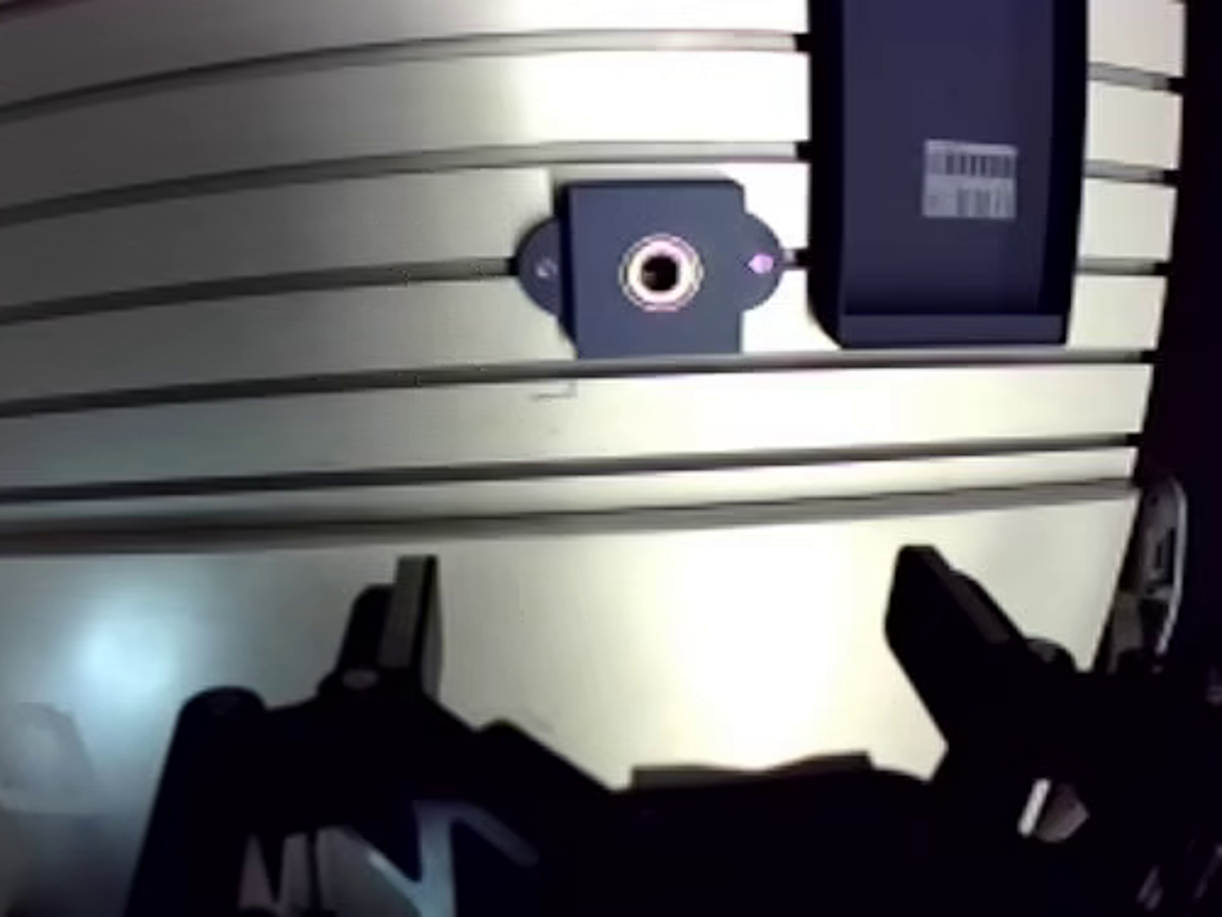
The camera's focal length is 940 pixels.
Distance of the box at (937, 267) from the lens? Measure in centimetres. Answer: Approximately 40.1 centimetres.
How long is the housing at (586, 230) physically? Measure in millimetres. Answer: Estimated 125 millimetres.
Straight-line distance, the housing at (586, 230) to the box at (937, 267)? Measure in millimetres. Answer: They're about 172 millimetres apart.
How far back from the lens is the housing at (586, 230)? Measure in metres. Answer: That's 0.379 metres.
